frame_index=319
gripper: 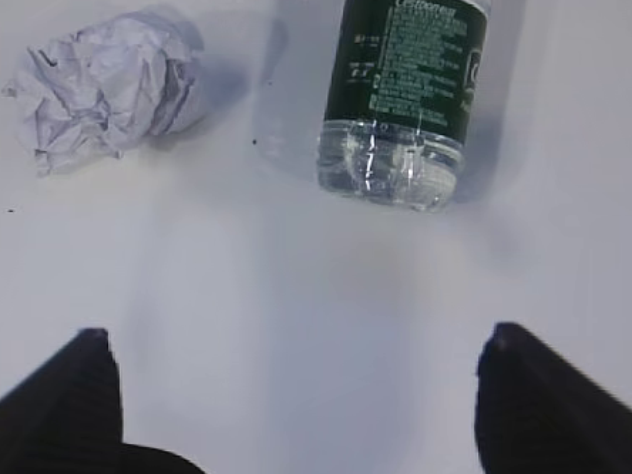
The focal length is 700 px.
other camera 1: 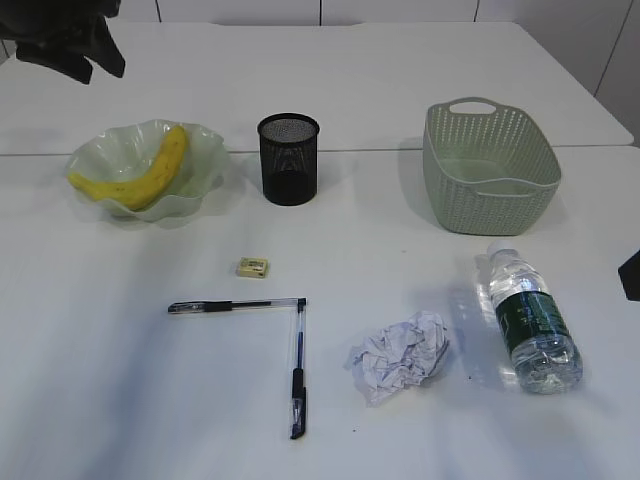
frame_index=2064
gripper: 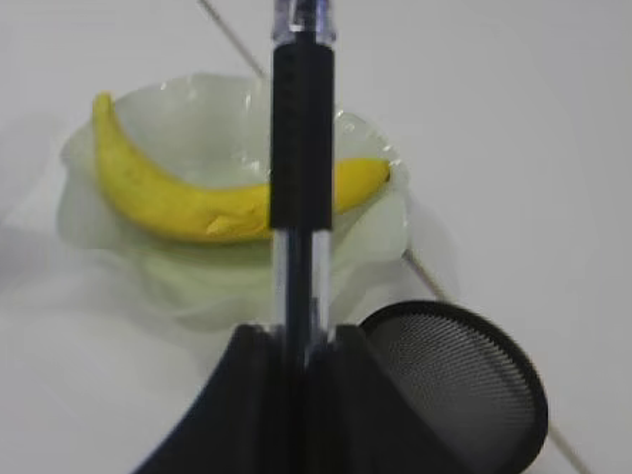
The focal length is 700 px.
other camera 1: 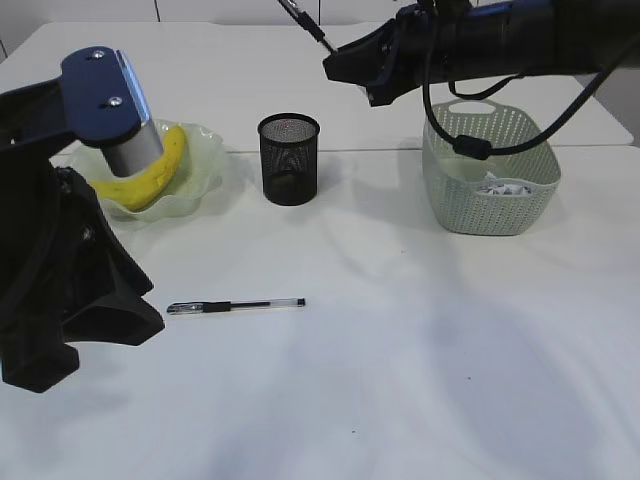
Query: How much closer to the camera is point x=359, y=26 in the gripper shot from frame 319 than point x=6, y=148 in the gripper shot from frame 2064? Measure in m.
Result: 0.233 meters.
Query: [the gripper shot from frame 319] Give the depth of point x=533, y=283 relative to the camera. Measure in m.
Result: 0.313 meters.
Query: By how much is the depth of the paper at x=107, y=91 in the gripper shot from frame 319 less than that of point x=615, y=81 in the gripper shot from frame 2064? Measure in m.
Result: 0.410 meters.
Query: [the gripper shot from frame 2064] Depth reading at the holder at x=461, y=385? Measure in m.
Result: 0.338 meters.
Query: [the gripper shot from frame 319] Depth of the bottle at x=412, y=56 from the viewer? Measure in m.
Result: 0.265 meters.
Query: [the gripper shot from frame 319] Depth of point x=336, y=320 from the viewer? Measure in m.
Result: 0.326 meters.
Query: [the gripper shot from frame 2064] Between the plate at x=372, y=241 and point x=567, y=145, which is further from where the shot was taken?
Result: Point x=567, y=145.
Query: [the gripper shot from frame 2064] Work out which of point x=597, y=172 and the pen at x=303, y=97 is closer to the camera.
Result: The pen at x=303, y=97.
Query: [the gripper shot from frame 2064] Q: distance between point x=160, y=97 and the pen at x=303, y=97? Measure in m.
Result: 0.404 meters.
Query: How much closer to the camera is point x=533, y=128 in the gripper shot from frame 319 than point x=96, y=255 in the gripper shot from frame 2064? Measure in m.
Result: 0.134 meters.
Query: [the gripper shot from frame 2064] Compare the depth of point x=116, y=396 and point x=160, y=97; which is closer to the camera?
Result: Point x=116, y=396.
